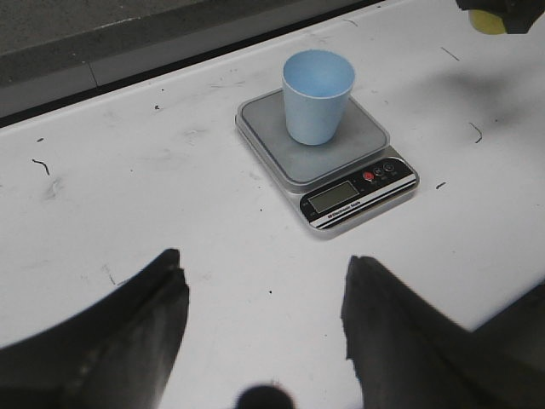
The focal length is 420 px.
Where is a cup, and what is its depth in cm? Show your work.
Location: (318, 77)
Opposite edges: (318, 50), (318, 144)
Span in the image = 144 - 50 = 94 px
Physical span: about 10.0 cm
Distance from the camera = focal length * physical span / span in the image = 420 * 10.0 / 94 = 44.7 cm
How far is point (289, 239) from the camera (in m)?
0.446
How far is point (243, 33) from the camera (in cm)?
63.9
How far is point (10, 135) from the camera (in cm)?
52.7
